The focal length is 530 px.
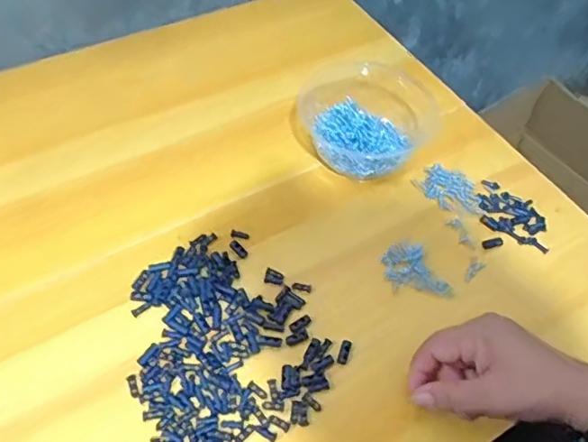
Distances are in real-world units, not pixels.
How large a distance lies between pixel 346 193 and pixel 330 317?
0.130 m

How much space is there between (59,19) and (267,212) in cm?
35.4

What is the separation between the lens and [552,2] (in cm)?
117.8

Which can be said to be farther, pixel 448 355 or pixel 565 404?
pixel 448 355

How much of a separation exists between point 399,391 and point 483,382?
6.6 centimetres

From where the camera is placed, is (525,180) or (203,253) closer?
(203,253)

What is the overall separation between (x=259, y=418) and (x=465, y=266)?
226mm

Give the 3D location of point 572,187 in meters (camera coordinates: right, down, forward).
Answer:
(0.561, -0.068, 1.027)

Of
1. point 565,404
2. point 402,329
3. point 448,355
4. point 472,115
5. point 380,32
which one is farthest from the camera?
point 380,32

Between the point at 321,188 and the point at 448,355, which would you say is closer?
the point at 448,355

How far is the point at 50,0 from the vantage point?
0.609 m

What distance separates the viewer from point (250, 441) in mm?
382

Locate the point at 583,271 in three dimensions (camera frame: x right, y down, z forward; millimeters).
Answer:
(270, 47, 473)

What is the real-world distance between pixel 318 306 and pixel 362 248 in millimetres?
72

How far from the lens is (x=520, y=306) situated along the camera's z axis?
0.448m

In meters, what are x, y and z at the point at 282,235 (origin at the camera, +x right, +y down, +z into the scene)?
(-0.010, 0.014, 0.486)

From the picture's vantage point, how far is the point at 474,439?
36.0cm

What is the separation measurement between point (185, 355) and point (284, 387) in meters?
0.082

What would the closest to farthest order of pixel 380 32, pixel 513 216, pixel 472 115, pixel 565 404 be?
pixel 565 404
pixel 513 216
pixel 472 115
pixel 380 32

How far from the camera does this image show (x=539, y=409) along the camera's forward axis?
1.134 ft

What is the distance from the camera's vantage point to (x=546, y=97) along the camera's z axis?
3.249 ft

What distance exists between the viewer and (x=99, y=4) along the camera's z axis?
0.632m

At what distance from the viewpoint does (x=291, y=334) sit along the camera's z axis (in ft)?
1.413
